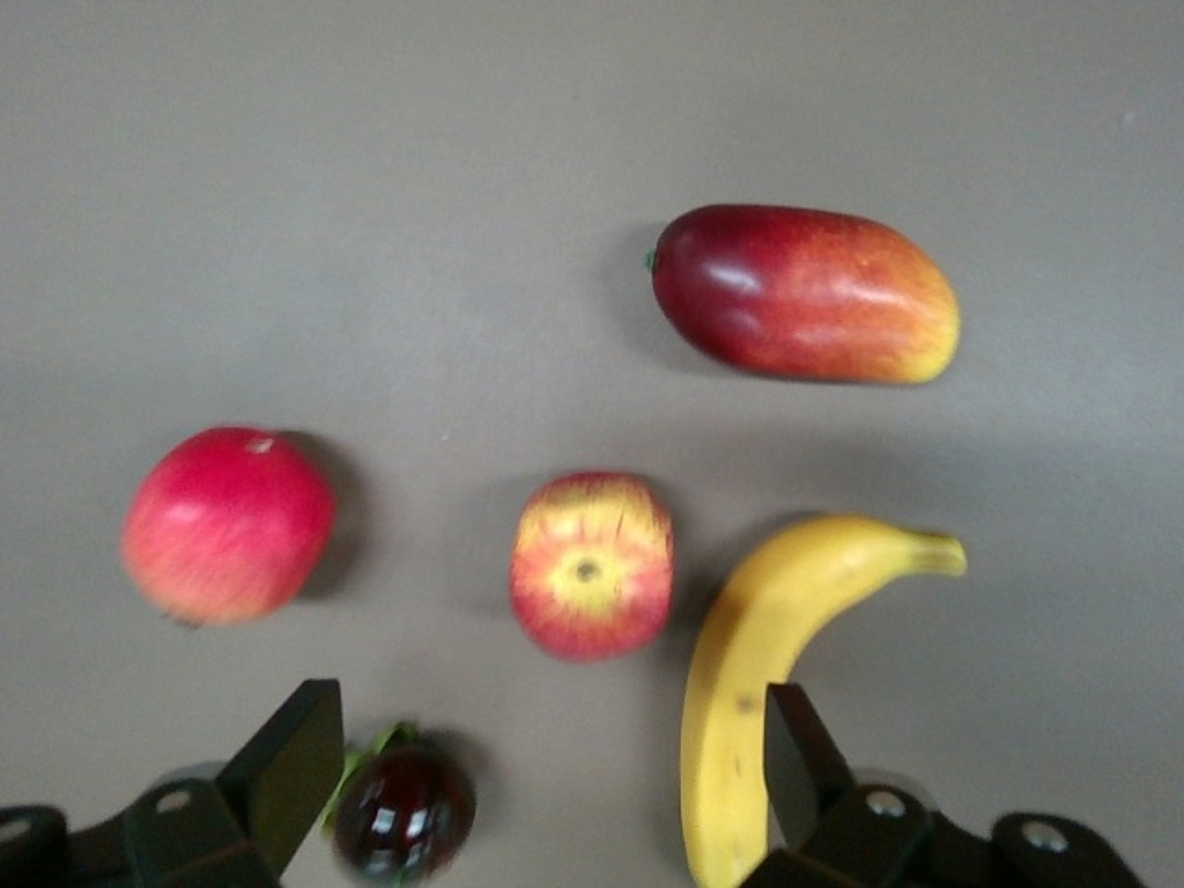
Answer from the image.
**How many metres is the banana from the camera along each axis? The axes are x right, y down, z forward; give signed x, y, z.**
0.090, 0.046, 0.290

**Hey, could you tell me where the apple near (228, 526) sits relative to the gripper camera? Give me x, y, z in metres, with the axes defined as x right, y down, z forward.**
-0.139, 0.028, 0.267

